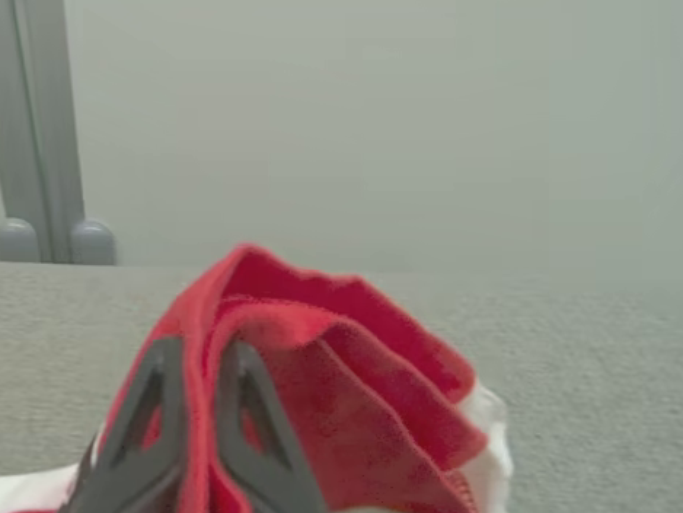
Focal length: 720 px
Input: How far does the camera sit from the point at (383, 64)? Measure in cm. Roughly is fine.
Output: 59 centimeters
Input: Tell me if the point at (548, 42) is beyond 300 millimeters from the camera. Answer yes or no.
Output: yes
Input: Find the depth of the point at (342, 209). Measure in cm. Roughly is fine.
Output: 65 centimeters
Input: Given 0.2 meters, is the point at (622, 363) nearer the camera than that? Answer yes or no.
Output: no
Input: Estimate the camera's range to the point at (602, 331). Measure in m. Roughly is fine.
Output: 0.35 meters
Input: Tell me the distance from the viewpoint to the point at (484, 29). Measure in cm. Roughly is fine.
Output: 58 centimeters
